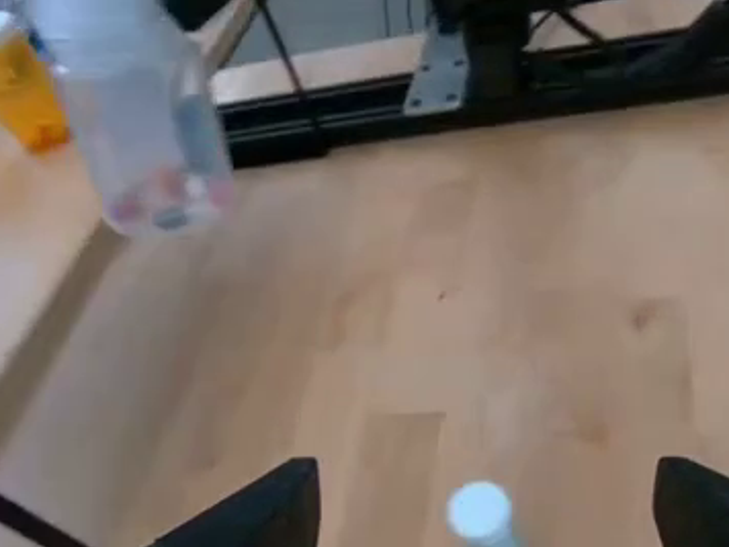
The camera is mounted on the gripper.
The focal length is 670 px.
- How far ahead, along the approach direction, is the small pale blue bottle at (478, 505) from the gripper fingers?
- 14.8 cm
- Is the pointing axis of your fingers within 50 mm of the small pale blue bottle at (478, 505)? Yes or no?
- No
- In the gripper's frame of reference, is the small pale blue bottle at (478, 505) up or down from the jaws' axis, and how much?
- Down 9.4 cm
